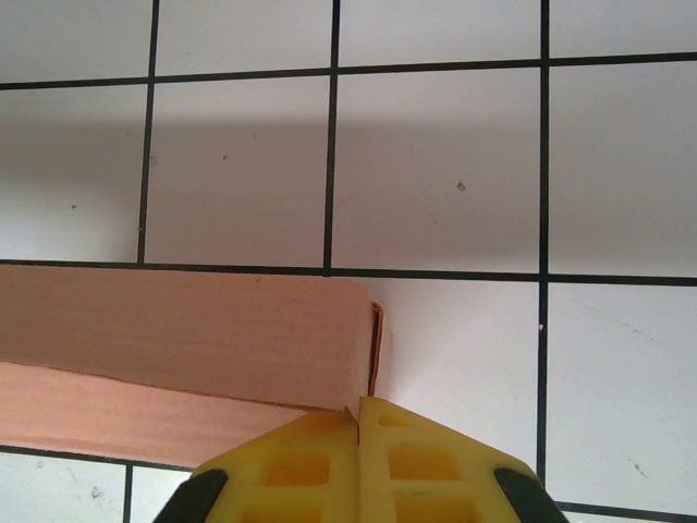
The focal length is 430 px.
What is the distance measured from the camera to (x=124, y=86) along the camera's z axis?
0.231 meters

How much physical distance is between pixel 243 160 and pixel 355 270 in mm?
80

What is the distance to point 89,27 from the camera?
0.236 metres

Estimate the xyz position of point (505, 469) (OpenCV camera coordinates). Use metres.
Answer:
(0.023, 0.030, 0.063)

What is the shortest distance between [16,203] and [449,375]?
0.250 m

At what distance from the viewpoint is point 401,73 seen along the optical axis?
0.209m

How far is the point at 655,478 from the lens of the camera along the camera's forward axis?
0.182m

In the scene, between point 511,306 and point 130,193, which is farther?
point 130,193

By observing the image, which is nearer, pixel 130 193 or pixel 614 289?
pixel 614 289

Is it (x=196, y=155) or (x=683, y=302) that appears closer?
(x=683, y=302)

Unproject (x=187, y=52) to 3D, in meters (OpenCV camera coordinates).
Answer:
(-0.085, -0.113, 0.226)

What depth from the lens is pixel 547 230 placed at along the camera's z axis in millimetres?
195

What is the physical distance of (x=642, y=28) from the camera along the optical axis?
193mm

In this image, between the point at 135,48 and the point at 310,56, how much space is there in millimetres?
99

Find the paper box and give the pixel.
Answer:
(186,320)

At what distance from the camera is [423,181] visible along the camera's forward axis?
204 millimetres

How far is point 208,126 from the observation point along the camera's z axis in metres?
0.222

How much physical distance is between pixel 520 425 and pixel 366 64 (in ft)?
0.606
